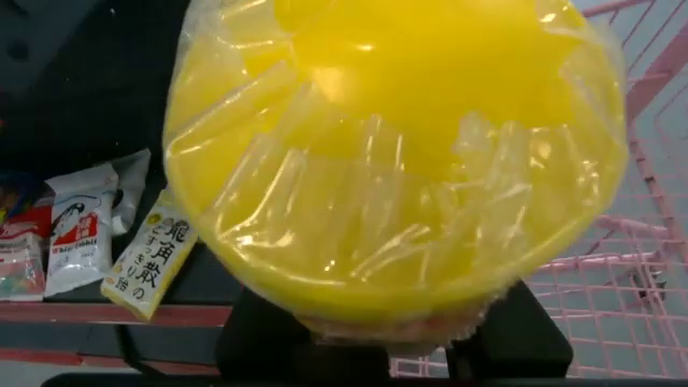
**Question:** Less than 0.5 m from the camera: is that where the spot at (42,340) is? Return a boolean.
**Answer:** false

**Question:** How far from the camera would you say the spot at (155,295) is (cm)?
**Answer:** Looks like 50.3 cm.

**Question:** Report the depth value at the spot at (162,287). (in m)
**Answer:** It's roughly 0.506 m from the lens.

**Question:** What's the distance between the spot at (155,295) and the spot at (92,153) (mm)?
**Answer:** They're about 389 mm apart.

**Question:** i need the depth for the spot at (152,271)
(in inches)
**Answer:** 20.7 in, roughly.

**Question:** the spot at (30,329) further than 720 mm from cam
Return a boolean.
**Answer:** true

